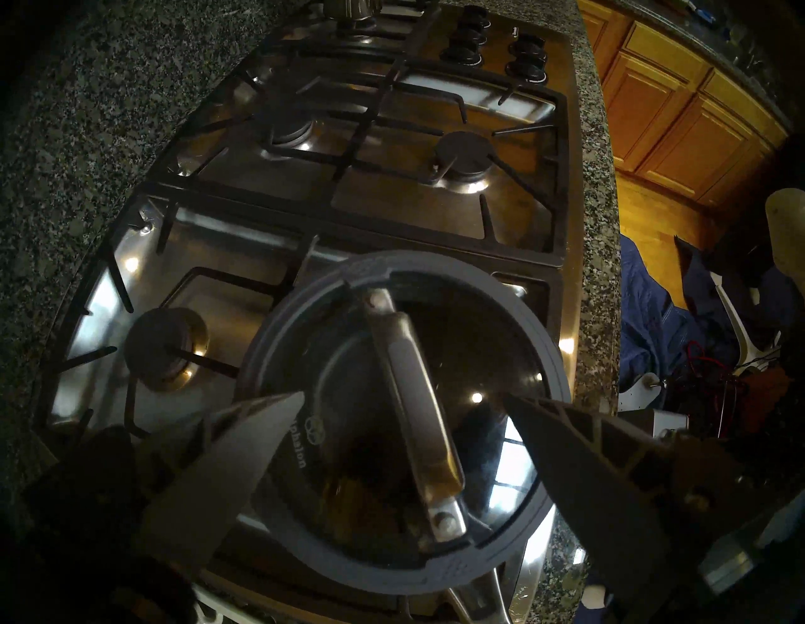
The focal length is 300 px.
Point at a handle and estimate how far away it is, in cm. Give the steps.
Location: (429, 442)
Edges: (398, 418), (439, 406)
Size in pixels = sqrt((439 - 398)**2 + (418 - 406)**2) = 43 px
Real size ~ 1.2 cm
Depth = focal length * real size / size in pixels = 300 * 1.2 / 43 = 8.4 cm
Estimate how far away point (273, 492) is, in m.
0.115
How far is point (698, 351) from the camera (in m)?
1.130
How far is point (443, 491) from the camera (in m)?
0.087
